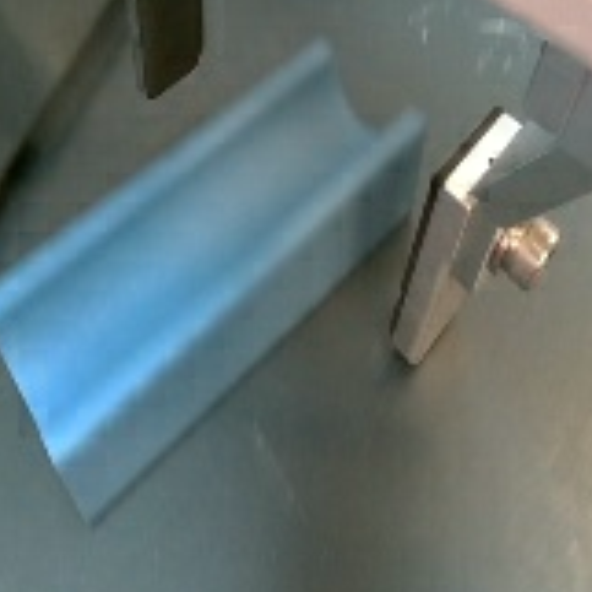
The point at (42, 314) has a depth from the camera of 0.120 meters.
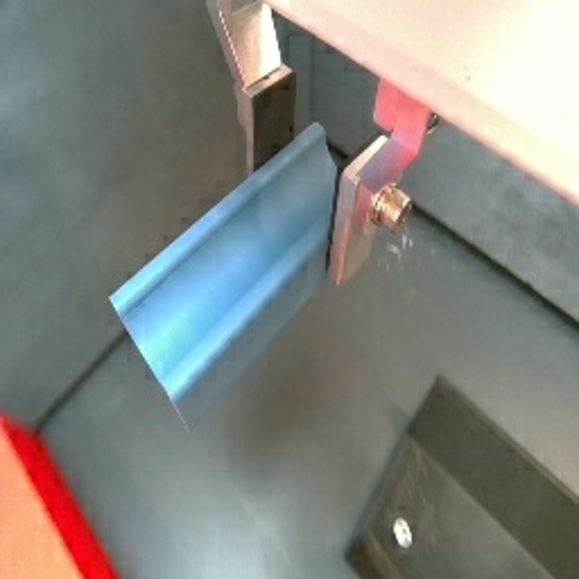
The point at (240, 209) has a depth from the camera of 0.131 meters.
